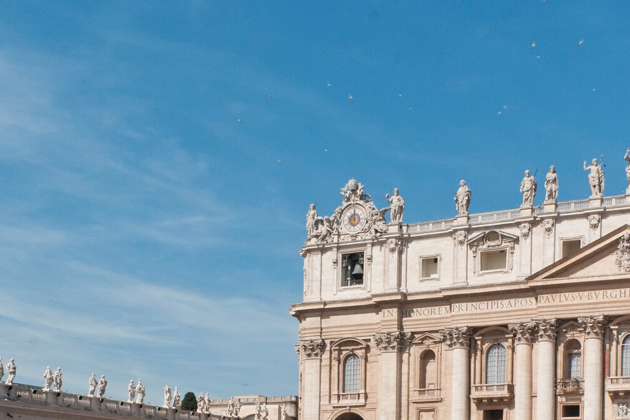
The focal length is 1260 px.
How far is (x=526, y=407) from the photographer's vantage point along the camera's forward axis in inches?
2654

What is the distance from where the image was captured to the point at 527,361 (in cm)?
6779

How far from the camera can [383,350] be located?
7224cm

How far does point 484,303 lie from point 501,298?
105 centimetres

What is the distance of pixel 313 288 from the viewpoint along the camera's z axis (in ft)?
250

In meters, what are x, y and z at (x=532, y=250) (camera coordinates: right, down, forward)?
(11.90, 2.21, 68.80)

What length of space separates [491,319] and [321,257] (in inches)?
482

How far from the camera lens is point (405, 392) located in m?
71.7

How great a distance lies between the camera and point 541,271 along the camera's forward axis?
2642 inches

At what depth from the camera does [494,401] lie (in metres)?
68.8

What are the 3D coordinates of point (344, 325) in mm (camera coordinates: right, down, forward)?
(1747, 6817, 74473)

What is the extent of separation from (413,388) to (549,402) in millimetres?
8571

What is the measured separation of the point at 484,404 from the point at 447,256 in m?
8.75

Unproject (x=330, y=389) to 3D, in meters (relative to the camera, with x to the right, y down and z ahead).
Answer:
(0.93, 10.68, 74.59)

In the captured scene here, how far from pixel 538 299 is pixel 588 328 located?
338cm

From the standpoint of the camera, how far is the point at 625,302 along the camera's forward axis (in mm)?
64836

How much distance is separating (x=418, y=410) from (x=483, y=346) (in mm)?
5349

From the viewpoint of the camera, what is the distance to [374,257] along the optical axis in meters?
74.2
